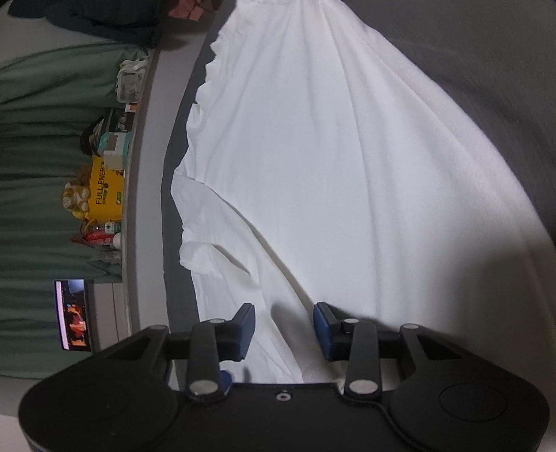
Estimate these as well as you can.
(1) Give the depth of the surface at 397,75 relative to the camera. (in centimeters) No need to be exact.
Solution: ~10 centimetres
(2) What's the depth of the surface at 433,293 in this frame in centimeters? No need to be exact.
Solution: ~9 centimetres
(3) At what distance from the camera does the surface at 443,95 appear in centimeters? No need to be exact.
Solution: ~8 centimetres
(4) What's the range from the camera to the surface at 181,78 in centimeters? No need to be exact.
Solution: ~115 centimetres
(5) Depth of the surface at 60,187 from the viewer in centimeters? No need to be exact.
Solution: ~105 centimetres
